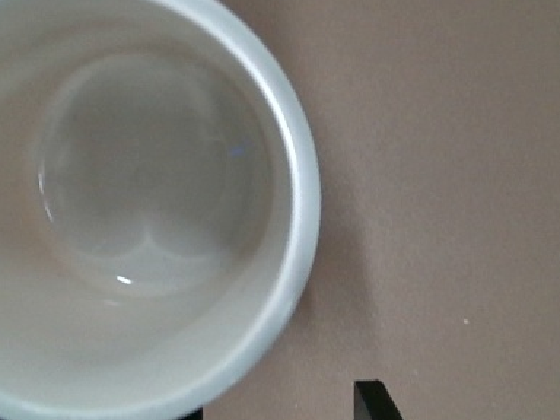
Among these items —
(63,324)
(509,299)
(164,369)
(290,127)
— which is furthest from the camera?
(509,299)

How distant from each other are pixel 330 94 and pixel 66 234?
0.340 feet

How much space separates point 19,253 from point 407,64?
144mm

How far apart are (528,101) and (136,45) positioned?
13.6cm

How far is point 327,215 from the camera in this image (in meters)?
0.200

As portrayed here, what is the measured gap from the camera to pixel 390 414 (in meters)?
0.134

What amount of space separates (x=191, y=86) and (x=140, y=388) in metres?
0.102

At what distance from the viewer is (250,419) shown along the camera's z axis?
0.678ft

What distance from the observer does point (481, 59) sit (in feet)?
0.646

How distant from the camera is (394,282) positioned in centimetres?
20.4

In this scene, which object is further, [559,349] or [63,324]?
[559,349]

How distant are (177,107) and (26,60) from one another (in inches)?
2.15

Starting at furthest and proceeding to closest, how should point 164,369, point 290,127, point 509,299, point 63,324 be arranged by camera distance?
1. point 509,299
2. point 290,127
3. point 63,324
4. point 164,369

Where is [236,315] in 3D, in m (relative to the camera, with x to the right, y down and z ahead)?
(-0.011, 0.027, 0.148)

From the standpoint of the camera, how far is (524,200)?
0.204m

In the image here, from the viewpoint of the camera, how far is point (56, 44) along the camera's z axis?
15.3 cm

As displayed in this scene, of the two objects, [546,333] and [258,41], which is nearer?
[258,41]

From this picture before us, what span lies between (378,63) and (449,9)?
30 mm

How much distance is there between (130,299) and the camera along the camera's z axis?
0.190m

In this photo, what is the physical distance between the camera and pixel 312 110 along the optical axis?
0.195 metres

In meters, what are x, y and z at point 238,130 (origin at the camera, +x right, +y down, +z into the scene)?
(-0.014, -0.027, 0.193)

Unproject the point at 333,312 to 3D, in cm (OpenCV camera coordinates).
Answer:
(1.9, 3.6, 20.4)

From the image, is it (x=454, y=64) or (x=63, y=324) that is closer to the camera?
(x=63, y=324)
